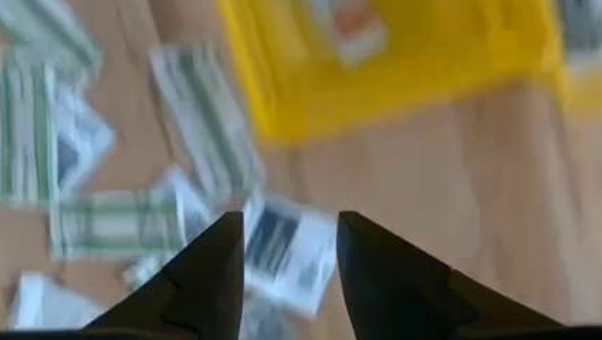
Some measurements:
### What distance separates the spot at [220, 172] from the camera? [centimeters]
23.8 centimeters

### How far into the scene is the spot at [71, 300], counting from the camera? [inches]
9.8 inches

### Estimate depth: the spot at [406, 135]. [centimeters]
23.5 centimeters

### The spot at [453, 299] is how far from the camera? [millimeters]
68 millimeters

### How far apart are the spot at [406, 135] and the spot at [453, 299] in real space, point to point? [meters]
0.174 meters

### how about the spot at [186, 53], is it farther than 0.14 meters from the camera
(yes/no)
yes

